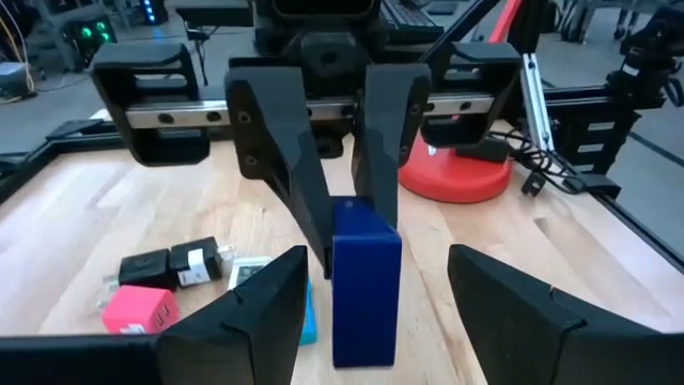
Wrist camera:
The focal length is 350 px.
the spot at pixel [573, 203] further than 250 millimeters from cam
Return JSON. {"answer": true}
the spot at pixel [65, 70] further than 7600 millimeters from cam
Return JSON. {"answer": false}
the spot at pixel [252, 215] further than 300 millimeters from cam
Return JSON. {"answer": true}
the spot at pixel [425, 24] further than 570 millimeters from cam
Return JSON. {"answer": true}
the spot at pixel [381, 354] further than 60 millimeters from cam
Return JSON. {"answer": true}
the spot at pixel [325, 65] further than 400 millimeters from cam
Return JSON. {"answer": false}
